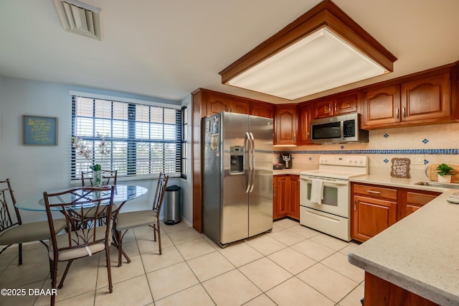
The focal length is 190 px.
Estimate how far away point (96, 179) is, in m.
2.56
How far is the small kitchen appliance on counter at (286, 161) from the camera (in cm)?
422.7
